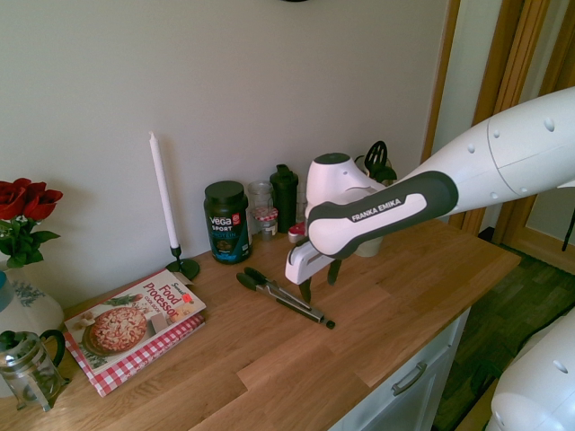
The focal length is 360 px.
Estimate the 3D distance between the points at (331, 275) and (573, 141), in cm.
58.0
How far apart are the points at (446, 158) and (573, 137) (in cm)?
13.3
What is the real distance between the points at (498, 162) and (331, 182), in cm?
29.0
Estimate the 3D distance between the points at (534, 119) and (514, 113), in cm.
2.9
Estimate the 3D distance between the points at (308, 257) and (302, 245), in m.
0.029
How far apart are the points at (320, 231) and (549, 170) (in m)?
0.313
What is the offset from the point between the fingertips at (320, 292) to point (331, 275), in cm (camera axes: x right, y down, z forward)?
2.9, -4.0, 0.7
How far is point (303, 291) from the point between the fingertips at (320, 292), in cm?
6.3
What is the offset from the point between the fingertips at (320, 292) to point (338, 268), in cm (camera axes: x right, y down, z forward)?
4.2, -5.8, -0.9
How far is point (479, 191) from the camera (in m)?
0.454
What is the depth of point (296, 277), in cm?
73.6
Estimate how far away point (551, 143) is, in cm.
38.4
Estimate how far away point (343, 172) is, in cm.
65.3
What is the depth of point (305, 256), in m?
0.722
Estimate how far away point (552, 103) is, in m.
0.388
